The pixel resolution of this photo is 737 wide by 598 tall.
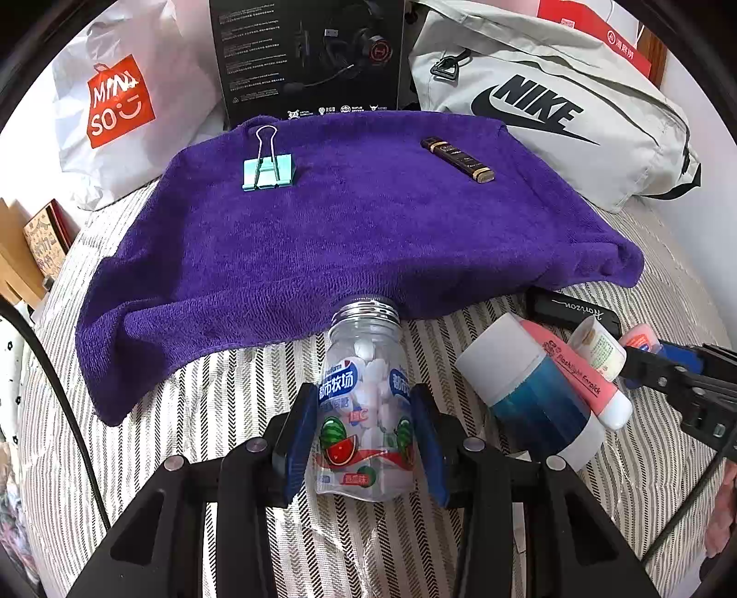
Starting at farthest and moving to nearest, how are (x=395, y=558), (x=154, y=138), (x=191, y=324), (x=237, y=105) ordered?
(x=237, y=105), (x=154, y=138), (x=191, y=324), (x=395, y=558)

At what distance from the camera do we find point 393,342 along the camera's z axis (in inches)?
4.25

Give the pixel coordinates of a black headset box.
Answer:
(308, 55)

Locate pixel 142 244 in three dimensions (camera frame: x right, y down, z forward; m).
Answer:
(-0.144, -0.049, 0.138)

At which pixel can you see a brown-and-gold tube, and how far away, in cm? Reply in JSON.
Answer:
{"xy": [458, 158], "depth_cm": 21.5}

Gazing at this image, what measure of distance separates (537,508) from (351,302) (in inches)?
4.02

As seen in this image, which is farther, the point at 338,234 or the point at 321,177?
the point at 321,177

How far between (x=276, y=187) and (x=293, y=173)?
1.8cm

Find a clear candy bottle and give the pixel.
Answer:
(363, 395)

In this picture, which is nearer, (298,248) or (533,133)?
(298,248)

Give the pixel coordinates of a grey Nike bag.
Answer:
(552,110)

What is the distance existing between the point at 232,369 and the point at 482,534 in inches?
5.08

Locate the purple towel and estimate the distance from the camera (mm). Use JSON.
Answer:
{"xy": [368, 229], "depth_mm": 174}

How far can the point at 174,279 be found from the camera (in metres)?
0.153

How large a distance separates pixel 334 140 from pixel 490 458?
275mm

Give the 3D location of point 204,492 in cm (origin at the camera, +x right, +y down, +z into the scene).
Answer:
(-4.7, 5.1, 6.2)

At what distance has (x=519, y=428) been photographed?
0.324 feet

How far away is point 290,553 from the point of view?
87mm

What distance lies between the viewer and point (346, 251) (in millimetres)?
164

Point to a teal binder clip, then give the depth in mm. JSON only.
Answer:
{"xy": [267, 172], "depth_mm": 195}

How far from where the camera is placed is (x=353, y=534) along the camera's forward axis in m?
0.093

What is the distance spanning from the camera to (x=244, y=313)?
11.3 cm

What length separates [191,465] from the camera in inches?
2.70
